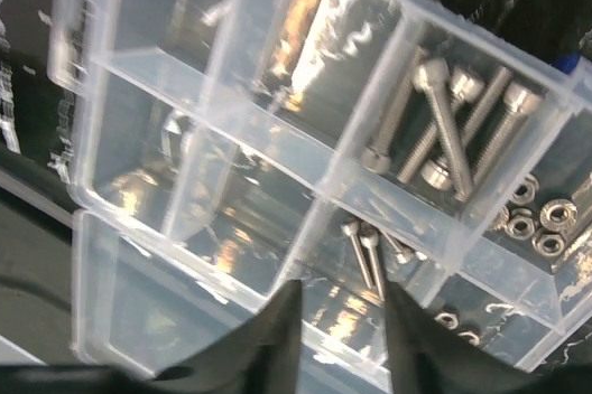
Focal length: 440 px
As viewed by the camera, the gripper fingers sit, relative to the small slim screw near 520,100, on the left.
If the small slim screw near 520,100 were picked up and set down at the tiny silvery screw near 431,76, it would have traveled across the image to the left.
